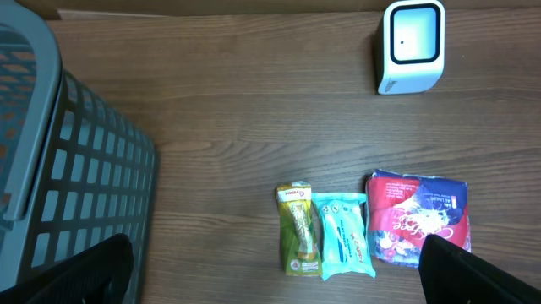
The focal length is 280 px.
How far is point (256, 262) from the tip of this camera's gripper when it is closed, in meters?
0.369

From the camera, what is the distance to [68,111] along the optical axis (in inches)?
9.40

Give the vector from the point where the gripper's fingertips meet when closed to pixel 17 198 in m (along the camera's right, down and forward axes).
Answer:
(-0.177, -0.002, 0.096)

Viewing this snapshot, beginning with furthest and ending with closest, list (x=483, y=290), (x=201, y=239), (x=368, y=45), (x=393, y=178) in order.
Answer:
1. (x=368, y=45)
2. (x=201, y=239)
3. (x=393, y=178)
4. (x=483, y=290)

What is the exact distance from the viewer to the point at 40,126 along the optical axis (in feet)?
0.659

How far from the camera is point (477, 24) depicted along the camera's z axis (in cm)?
47.8

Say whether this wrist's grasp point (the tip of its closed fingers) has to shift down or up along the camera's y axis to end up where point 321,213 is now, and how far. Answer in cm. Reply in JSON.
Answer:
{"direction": "down", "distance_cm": 5.8}

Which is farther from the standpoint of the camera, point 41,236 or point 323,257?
point 323,257

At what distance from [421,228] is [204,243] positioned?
0.324 metres

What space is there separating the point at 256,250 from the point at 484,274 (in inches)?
15.88

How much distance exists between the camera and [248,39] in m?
0.513

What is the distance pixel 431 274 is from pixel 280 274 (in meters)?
0.383

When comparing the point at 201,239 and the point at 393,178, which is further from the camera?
the point at 201,239

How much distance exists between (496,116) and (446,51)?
0.448 feet

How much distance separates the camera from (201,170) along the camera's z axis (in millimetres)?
472

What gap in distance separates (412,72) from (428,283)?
0.399m

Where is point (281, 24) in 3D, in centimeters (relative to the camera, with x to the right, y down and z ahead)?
(1.8, -24.1, 51.3)

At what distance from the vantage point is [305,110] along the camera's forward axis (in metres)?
0.477

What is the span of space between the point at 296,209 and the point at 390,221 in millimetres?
129

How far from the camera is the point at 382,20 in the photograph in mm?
416

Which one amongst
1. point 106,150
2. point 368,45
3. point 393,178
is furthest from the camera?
point 368,45

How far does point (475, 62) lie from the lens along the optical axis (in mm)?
466

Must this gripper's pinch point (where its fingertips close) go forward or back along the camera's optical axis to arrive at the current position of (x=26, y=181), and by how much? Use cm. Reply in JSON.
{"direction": "forward", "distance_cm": 9.9}

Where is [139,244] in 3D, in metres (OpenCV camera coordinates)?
(-0.197, 0.138, 0.408)

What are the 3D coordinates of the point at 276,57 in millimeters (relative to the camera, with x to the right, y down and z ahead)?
(10, -173, 500)

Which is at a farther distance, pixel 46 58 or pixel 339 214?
pixel 339 214

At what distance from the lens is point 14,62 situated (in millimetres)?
282
